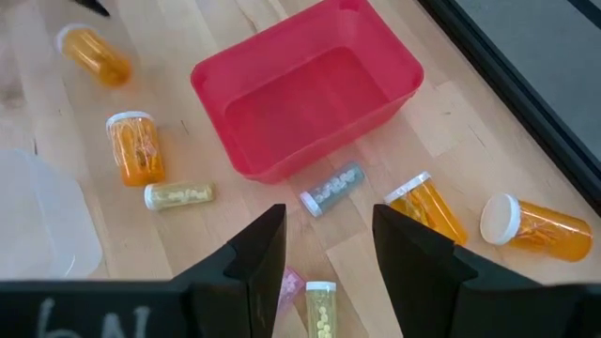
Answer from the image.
Which piece, left or right, would the white cap @ (500, 219) land in if the picture were sliced top to bottom at a point between the white cap @ (500, 219) and the orange bottle @ (82, 46)? right
If you pull the orange bottle @ (82, 46) toward the centre of the photo, on which side of it are you, left or right? right
After a quarter turn to the left, which edge would the white cap @ (500, 219) be closer to, the bottom or top? top
With scissors working up from the picture's bottom, which of the white cap @ (500, 219) or the orange bottle @ (82, 46) do they reach first? the white cap
